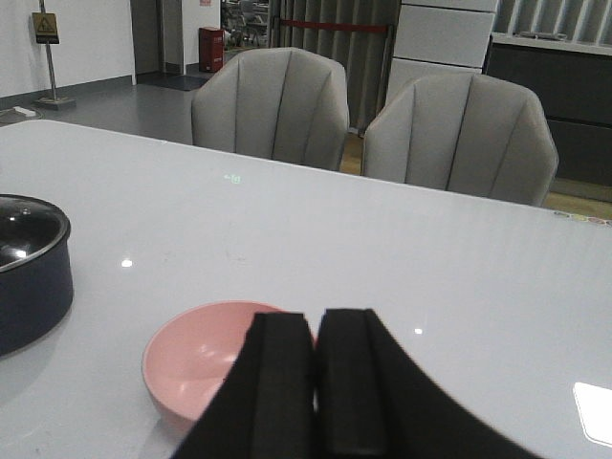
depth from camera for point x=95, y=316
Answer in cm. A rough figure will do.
48 cm
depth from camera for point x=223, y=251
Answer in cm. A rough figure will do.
62 cm
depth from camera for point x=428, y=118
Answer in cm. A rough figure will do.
126 cm
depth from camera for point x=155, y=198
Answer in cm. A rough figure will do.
75 cm
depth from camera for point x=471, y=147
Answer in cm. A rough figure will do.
125 cm
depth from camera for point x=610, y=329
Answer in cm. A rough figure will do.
54 cm
